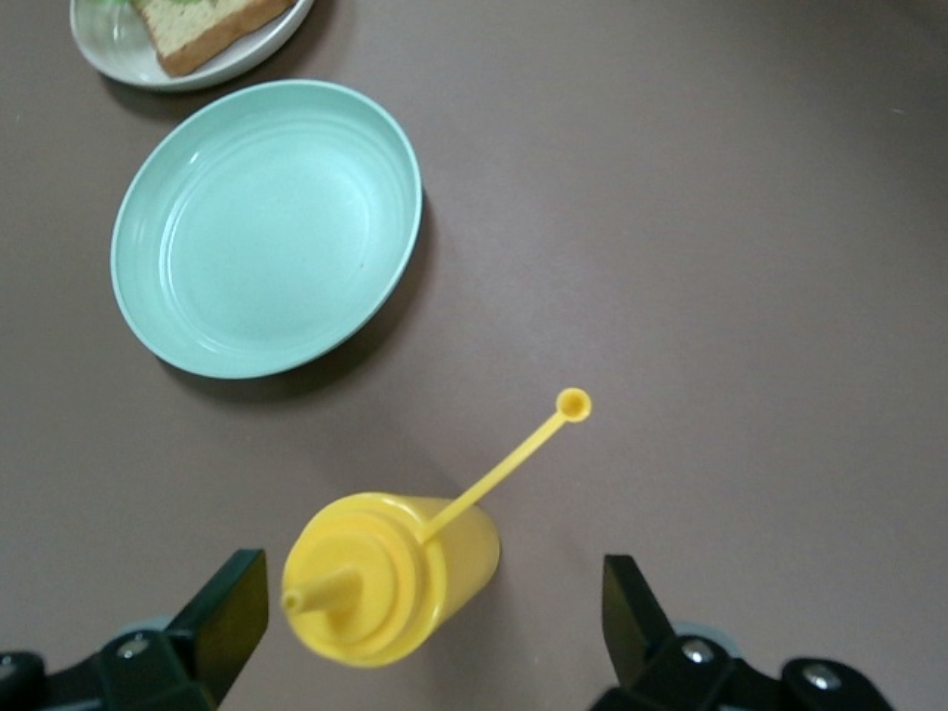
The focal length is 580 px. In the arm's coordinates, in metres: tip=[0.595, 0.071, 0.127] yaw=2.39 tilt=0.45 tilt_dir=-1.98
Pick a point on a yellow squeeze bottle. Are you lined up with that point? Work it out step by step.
Yellow squeeze bottle: at (382, 566)
Going straight down, the gripper lands at: (440, 566)
Gap right in the picture ≈ -0.011 m
Gap up in the picture ≈ 0.000 m
Picture right, in the arm's axes = (cos(yaw), sin(yaw)) = (cos(2.39), sin(2.39)) = (-0.731, 0.683)
Picture up, in the arm's axes = (-sin(yaw), cos(yaw)) = (-0.683, -0.731)
Move = gap right * picture right + gap up * picture up = -0.011 * (-0.731, 0.683) + 0.000 * (-0.683, -0.731) = (0.008, -0.008) m
Goal = tip + move = (0.595, 0.071) + (0.008, -0.008) = (0.603, 0.063) m
Length of the move = sqrt(0.008^2 + (-0.008)^2) = 0.011 m
Lined up (within 0.02 m)? 0.011 < 0.02, so yes
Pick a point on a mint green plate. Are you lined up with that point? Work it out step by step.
Mint green plate: at (268, 222)
Going straight down, the gripper lands at: (440, 566)
Gap right in the picture ≈ -0.140 m
Gap up in the picture ≈ 0.201 m
Picture right, in the arm's axes = (cos(yaw), sin(yaw)) = (cos(2.39), sin(2.39)) = (-0.731, 0.683)
Picture up, in the arm's axes = (-sin(yaw), cos(yaw)) = (-0.683, -0.731)
Move = gap right * picture right + gap up * picture up = -0.140 * (-0.731, 0.683) + 0.201 * (-0.683, -0.731) = (-0.035, -0.243) m
Goal = tip + move = (0.595, 0.071) + (-0.035, -0.243) = (0.560, -0.172) m
Length of the move = sqrt((-0.035)^2 + (-0.243)^2) = 0.246 m
Lined up (within 0.02 m)? 0.246 >= 0.02, so no
